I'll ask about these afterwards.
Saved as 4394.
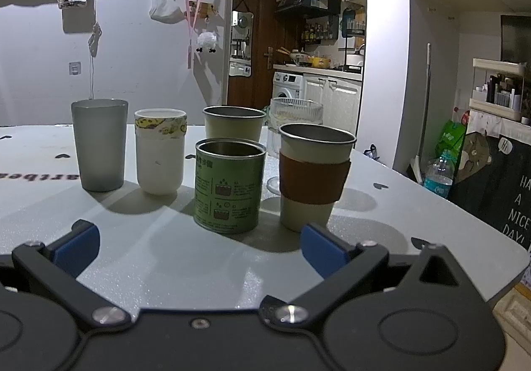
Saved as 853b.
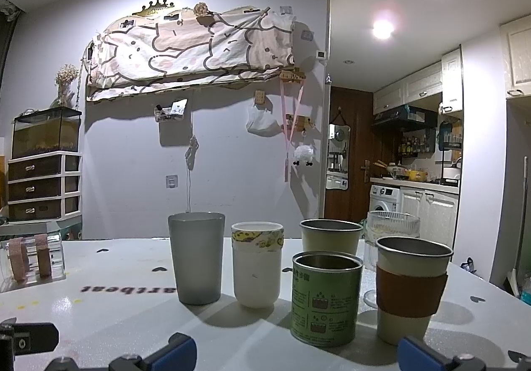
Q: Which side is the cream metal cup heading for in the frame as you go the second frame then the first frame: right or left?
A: left
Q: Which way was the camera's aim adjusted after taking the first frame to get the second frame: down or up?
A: up
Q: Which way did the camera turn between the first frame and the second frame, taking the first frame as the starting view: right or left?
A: left
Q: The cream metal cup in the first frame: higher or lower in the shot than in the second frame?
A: higher
